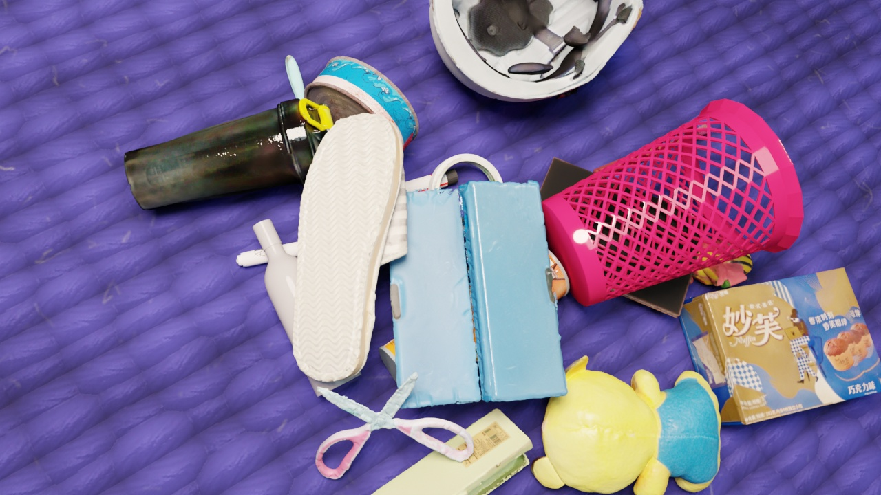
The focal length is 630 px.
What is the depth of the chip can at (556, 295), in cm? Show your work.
Edges: (387, 370), (564, 269)
Real span across the line of sight ≈ 22.7 cm
Span in pixels = √((564 - 387)² + (370 - 269)²) = 204 px
Depth = focal length · real span / span in pixels = 630 · 22.7 / 204 = 70.1 cm
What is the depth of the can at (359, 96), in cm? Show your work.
Edges: (325, 66), (414, 138)
Real span across the line of sight ≈ 13.2 cm
Span in pixels = √((414 - 325)² + (138 - 66)²) = 114 px
Depth = focal length · real span / span in pixels = 630 · 13.2 / 114 = 72.9 cm
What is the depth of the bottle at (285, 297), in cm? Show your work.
Edges: (253, 228), (341, 385)
Real span across the line of sight ≈ 19.4 cm
Span in pixels = √((341 - 253)² + (385 - 228)²) = 180 px
Depth = focal length · real span / span in pixels = 630 · 19.4 / 180 = 67.9 cm
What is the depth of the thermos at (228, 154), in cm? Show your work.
Edges: (130, 189), (332, 124)
Real span across the line of sight ≈ 23.3 cm
Span in pixels = √((332 - 130)² + (189 - 124)²) = 212 px
Depth = focal length · real span / span in pixels = 630 · 23.3 / 212 = 69.2 cm
